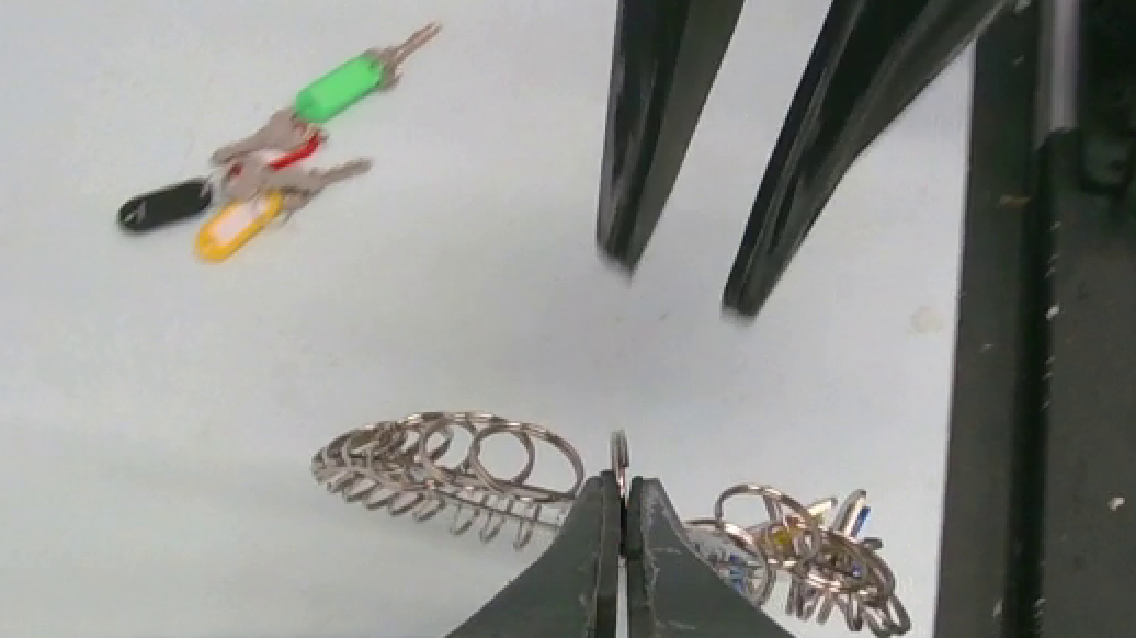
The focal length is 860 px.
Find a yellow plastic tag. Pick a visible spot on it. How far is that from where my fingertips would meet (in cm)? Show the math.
Where the fingertips would meet: at (621, 494), depth ~ 14.9 cm
Yellow plastic tag: at (242, 220), depth ~ 42.2 cm
Forward = object depth - fingertip depth = 42.2 - 14.9 = 27.3 cm
Right of the fingertips ~ -19.1 cm
Down from the fingertips ~ -10.3 cm
Distance = sqrt(forward**2 + right**2 + down**2) = sqrt(27.3**2 + (-19.1)**2 + (-10.3)**2) = 34.9 cm
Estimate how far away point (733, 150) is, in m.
0.43
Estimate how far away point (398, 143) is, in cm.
43.5
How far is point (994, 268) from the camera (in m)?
0.41
